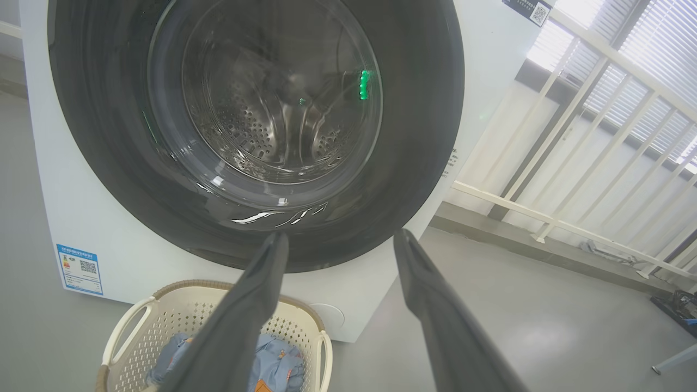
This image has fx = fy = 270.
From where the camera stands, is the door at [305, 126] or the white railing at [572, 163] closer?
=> The door.
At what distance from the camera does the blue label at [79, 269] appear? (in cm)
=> 45.3 centimetres.
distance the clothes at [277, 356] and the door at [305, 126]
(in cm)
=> 38.8 centimetres.
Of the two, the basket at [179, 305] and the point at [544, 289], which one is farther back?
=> The point at [544, 289].
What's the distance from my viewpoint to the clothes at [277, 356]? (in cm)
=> 45.4 centimetres.
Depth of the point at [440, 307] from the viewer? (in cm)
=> 7.0 centimetres.
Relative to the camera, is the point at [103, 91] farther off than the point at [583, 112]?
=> No.
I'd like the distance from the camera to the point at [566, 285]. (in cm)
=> 141.7 centimetres.
